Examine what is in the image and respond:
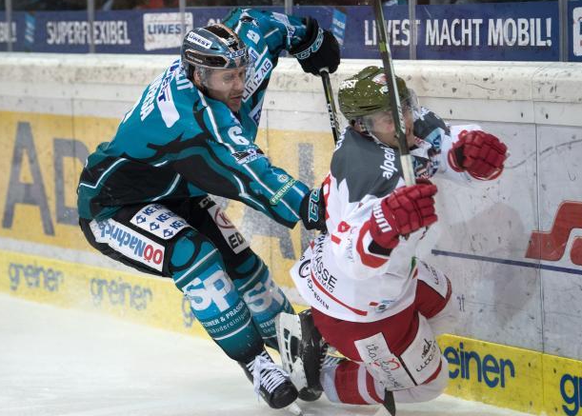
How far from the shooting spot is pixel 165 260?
26.0ft

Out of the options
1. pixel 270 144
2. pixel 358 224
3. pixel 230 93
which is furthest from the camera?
pixel 270 144

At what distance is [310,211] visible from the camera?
23.4 feet

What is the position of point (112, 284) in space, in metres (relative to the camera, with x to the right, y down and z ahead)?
(-0.86, 0.37, 11.35)

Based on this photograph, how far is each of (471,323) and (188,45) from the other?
153 centimetres

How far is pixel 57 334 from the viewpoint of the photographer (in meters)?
10.7

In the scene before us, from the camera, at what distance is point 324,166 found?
9.34m

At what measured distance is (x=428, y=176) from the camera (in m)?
7.29

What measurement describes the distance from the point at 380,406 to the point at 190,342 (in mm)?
2824

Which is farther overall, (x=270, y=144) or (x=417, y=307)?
(x=270, y=144)

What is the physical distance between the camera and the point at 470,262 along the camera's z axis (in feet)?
27.2

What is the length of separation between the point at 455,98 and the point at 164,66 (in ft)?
8.68

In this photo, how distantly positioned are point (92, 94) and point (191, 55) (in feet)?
12.5

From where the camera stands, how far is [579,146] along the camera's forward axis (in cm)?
749

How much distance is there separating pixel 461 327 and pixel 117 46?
11.7 feet

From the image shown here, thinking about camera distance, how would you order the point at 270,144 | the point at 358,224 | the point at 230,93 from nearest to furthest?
the point at 358,224 < the point at 230,93 < the point at 270,144

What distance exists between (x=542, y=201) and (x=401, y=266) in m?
1.11

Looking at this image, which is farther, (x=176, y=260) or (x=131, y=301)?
(x=131, y=301)

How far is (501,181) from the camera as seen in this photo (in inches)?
315

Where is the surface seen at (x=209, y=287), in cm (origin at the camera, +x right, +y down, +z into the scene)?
(-27, 27, 784)

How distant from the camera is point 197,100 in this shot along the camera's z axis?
760 cm

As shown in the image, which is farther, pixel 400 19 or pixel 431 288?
pixel 400 19

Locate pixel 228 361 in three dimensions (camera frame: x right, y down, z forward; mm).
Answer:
(-258, 629, 9639)
